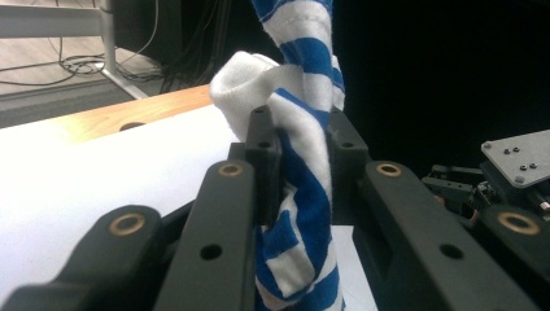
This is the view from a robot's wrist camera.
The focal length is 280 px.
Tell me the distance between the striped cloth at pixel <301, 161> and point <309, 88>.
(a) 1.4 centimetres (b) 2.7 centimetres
(b) 2.7 centimetres
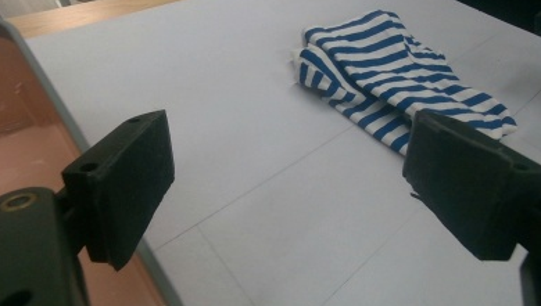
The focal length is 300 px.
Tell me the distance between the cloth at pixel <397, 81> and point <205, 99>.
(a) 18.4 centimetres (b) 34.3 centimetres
(a) 18.4 centimetres
